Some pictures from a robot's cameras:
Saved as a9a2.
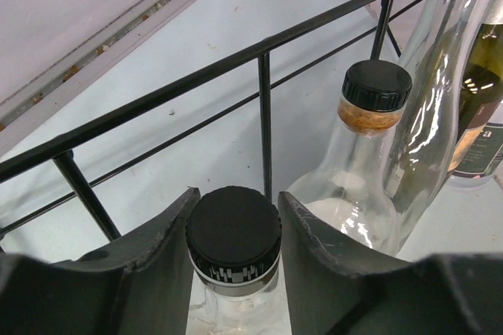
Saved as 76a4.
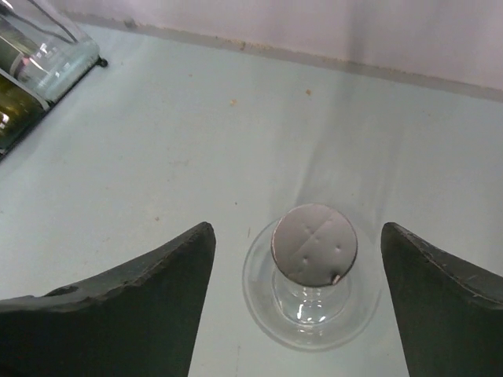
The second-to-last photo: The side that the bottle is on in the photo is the right.
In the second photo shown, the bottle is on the left.
